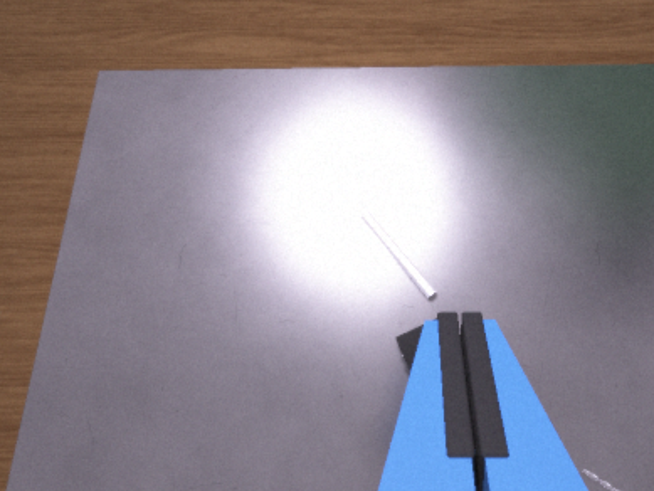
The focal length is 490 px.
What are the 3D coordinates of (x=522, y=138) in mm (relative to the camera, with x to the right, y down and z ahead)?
(159, -87, 376)

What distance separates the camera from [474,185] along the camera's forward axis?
0.37 m

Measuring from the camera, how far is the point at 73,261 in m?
0.41

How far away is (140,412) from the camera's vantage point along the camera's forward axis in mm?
372

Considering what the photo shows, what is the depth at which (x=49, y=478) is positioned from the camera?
371mm

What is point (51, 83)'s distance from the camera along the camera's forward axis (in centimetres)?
162.9

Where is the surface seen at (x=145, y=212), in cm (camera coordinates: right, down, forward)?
(-13.8, -2.8, 41.1)

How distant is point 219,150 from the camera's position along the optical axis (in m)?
0.41

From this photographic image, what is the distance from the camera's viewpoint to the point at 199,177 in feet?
1.35

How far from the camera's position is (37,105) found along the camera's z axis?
1.61 meters

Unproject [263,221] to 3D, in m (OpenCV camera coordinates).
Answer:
(-0.047, -0.020, 0.394)

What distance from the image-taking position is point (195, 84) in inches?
17.12
